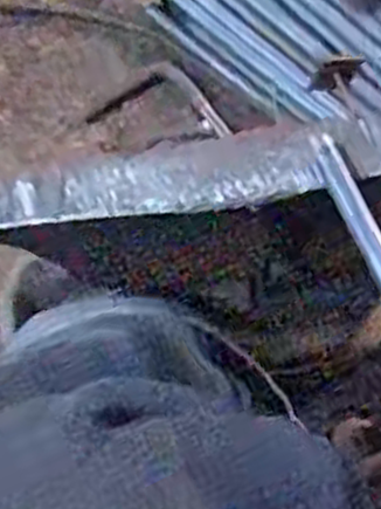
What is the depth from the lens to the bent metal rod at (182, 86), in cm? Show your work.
Opposite edges: (85, 117), (234, 131)
True size parallel to the image plane ≈ 15.6 cm
Size in the image = √((234 - 85)² + (131 - 117)²) = 150 px
Focal length ≈ 940 px
Distance = focal length × true size / size in the image = 940 × 15.6 / 150 = 97.8 cm
